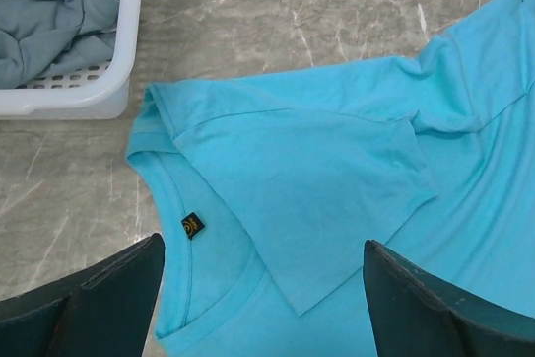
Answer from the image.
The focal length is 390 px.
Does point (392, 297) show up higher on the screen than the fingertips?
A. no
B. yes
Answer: A. no
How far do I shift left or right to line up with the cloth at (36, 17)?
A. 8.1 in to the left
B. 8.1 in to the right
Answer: A. 8.1 in to the left
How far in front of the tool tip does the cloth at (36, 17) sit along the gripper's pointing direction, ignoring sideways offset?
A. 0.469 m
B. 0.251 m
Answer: B. 0.251 m
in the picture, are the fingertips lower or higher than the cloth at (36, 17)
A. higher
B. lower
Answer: B. lower
